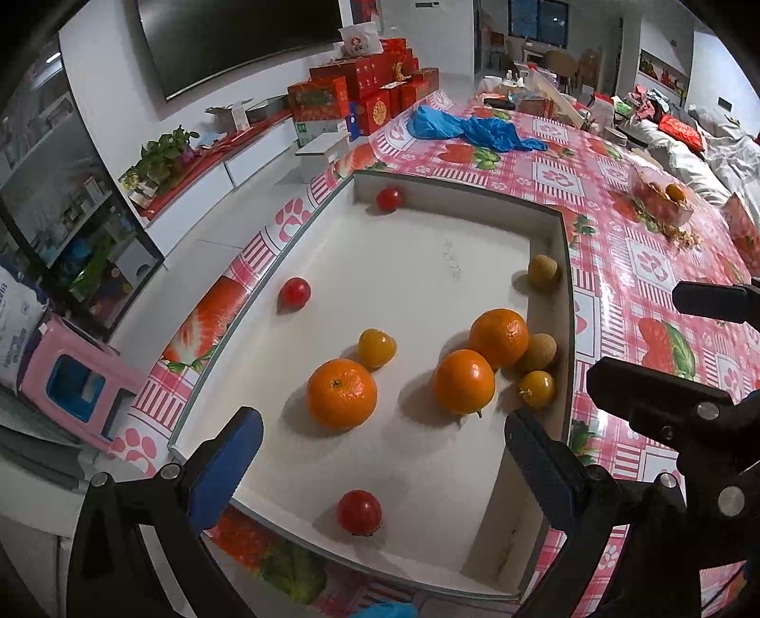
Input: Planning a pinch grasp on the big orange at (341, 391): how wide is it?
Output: approximately 0.039 m
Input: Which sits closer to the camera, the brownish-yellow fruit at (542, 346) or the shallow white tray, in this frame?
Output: the brownish-yellow fruit
